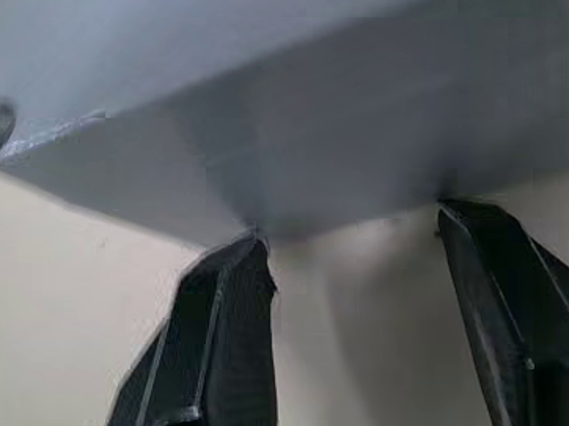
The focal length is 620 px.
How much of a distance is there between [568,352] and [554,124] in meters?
0.034

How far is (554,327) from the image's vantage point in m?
0.065

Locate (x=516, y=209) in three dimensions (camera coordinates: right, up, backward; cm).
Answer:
(3.5, 0.0, -9.1)

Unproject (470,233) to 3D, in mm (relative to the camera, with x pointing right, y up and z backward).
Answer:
(25, -3, -81)

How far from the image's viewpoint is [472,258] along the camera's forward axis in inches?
3.07

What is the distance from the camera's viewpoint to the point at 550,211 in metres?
0.090

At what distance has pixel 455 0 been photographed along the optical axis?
0.054m

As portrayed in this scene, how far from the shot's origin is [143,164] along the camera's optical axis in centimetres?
7.4

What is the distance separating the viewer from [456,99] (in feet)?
0.227

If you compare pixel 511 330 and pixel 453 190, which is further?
pixel 453 190

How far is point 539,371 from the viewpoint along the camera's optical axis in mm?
62

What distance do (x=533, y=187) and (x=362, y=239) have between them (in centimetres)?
3.0

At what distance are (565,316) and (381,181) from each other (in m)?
0.032

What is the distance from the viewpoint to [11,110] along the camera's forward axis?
7.2 cm

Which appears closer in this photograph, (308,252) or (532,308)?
(532,308)

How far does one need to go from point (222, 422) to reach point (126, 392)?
0.012 meters

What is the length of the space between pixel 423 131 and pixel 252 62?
27 mm

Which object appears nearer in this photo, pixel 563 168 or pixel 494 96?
pixel 494 96

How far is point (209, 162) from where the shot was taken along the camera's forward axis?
75 millimetres

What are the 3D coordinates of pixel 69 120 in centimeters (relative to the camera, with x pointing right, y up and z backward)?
(-2.4, 1.0, -6.9)

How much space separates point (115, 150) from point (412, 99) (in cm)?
3.5
